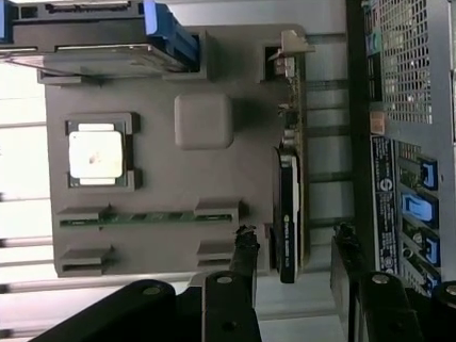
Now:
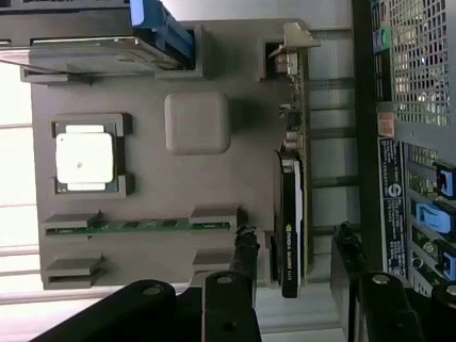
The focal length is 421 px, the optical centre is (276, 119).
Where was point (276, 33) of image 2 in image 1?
[275, 38]
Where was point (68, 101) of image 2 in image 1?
[80, 101]
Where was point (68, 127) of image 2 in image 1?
[81, 125]
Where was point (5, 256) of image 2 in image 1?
[21, 246]
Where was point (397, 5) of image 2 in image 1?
[387, 13]
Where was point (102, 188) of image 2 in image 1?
[112, 182]
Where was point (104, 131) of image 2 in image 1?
[115, 129]
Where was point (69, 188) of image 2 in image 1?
[82, 182]
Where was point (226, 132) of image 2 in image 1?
[229, 130]
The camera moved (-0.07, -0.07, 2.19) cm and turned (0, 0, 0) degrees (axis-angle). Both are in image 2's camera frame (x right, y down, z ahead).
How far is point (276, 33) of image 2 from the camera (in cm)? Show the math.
Match in image 1: (275, 38)
Lens distortion: small
With the camera's turn undone = (275, 38) rotated by (0, 0, 0) degrees = (275, 38)
Shift in y = 38 − 33 = 5 px, too small to triangulate
Depth by eye ≈ 33.0 cm
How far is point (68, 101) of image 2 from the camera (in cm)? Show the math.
Match in image 1: (80, 101)
Lens distortion: small
With the camera's turn undone = (80, 101) rotated by (0, 0, 0) degrees = (80, 101)
Shift in x = 80 − 68 = 12 px
Pixels from centre = 80 − 276 = -196 px
Depth = (focal length × move right − pixels from centre × move ahead) ÷ shift = (421 × (-0.07) − (-196) × 2.19) ÷ 12 = (-29.47 − (-429.24)) ÷ 12 = 399.77 ÷ 12 = 33.3 cm
